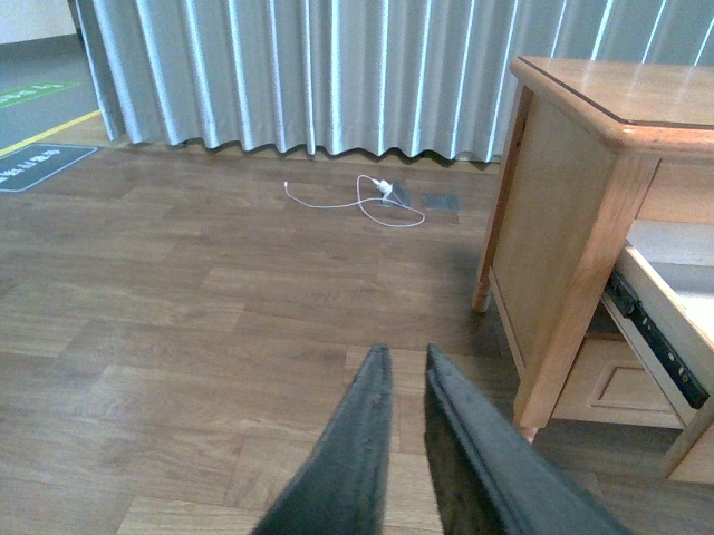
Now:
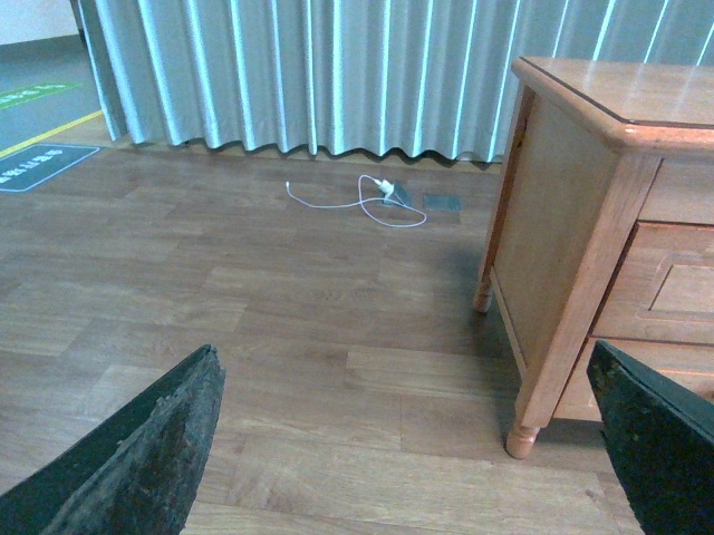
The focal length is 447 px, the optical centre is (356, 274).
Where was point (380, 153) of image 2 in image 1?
[379, 153]
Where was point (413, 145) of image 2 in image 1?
[411, 145]
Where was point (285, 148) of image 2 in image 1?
[283, 148]
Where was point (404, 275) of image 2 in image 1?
[402, 275]
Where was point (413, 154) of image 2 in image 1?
[411, 154]
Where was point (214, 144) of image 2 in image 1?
[212, 144]
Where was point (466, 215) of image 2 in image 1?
[465, 215]
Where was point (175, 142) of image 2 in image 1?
[173, 141]
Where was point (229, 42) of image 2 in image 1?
[227, 42]
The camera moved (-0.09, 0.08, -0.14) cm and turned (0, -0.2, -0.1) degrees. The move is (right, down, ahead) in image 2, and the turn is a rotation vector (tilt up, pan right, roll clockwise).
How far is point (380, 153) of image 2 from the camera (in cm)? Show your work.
Match in image 1: (379, 153)
Lens distortion: small
Corrected for the turn = (379, 153) rotated by (0, 0.2, 0.1) degrees = (381, 153)
Shift in x = 381 − 380 = 1 px, too small to triangulate
Depth by eye ≈ 174.4 cm
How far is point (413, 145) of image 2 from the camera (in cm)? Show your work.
Match in image 1: (411, 145)
Lens distortion: small
Corrected for the turn = (411, 145) rotated by (0, 0.2, 0.1) degrees = (413, 145)
Shift in x = 413 − 413 = 0 px, too small to triangulate
Depth by eye ≈ 171.9 cm
